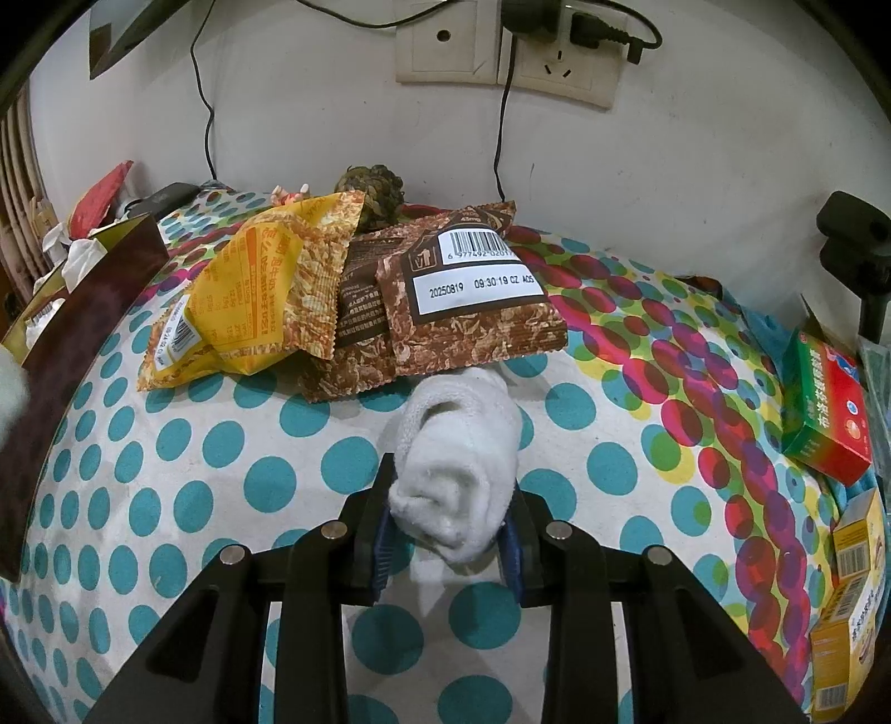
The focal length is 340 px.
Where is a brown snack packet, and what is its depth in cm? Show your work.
Pixel: (462, 302)
Edges: (384, 304), (532, 274)
Apparent size = √((532 - 384)² + (304 - 274)²) = 151 px
Physical size ≈ 5.8 cm
Depth = focal length × physical size / apparent size = 340 × 5.8 / 151 = 13.1 cm
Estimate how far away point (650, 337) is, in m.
0.18
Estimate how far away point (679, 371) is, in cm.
16.5
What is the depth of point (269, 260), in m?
0.12
